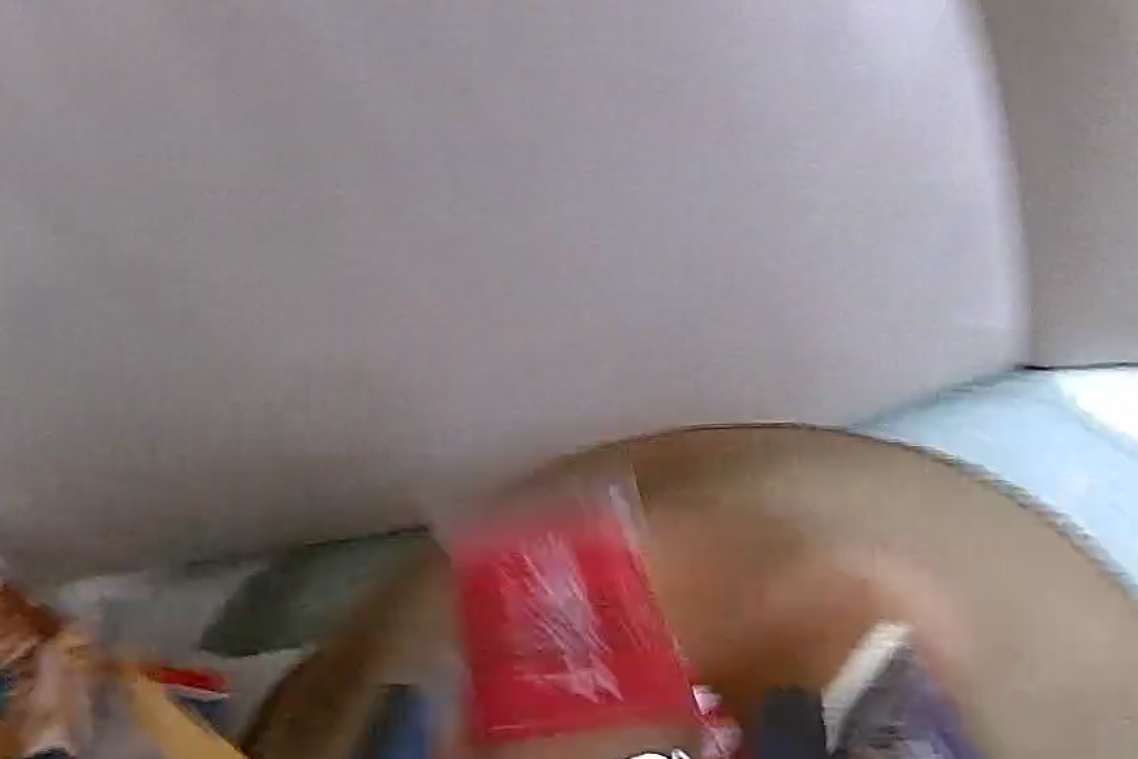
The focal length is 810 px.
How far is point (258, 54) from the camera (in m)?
0.192
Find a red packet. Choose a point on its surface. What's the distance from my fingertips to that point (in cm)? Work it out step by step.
Where the fingertips would meet: at (580, 708), depth ≈ 12.9 cm
Red packet: at (565, 639), depth ≈ 12.8 cm
Ahead = object depth - fingertip depth = 12.8 - 12.9 = -0.1 cm
Right of the fingertips ≈ -0.3 cm
Down from the fingertips ≈ -1.2 cm
Total distance = sqrt(ahead^2 + right^2 + down^2) = sqrt((-0.1)^2 + (-0.3)^2 + (-1.2)^2) = 1.2 cm
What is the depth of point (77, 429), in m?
0.296
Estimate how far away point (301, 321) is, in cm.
25.9
